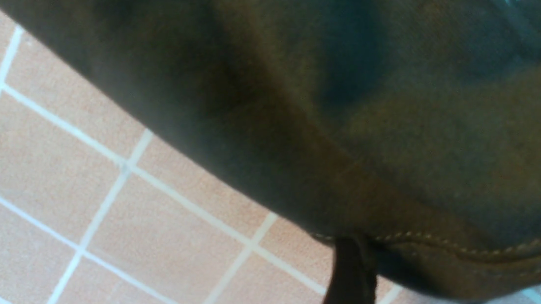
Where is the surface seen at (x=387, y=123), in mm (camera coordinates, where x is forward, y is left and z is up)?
(115, -31, 8)

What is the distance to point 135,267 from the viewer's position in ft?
0.516

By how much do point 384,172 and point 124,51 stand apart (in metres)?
0.078

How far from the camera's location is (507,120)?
111mm

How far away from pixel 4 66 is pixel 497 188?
14.7cm

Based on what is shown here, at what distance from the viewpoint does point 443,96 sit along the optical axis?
0.370 ft

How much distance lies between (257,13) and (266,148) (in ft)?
0.119

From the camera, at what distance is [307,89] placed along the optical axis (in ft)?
0.388

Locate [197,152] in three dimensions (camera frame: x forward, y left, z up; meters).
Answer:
(0.132, 0.021, 0.000)

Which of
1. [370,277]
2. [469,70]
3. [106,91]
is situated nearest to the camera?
[370,277]

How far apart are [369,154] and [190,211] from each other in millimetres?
63

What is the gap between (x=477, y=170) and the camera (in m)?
0.112

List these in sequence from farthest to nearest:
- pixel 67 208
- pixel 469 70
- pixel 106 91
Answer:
pixel 67 208, pixel 106 91, pixel 469 70

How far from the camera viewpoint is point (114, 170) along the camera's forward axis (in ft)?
0.482

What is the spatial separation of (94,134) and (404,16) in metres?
0.099

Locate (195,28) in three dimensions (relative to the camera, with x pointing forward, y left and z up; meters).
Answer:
(0.121, 0.020, 0.033)

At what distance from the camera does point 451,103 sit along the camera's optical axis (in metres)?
0.113

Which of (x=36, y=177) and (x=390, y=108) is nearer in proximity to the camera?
(x=390, y=108)

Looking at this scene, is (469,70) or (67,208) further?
(67,208)

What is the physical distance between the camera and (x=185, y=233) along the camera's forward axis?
0.150 m

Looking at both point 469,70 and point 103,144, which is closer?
point 469,70

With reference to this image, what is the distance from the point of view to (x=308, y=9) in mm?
112

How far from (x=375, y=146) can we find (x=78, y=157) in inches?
3.73
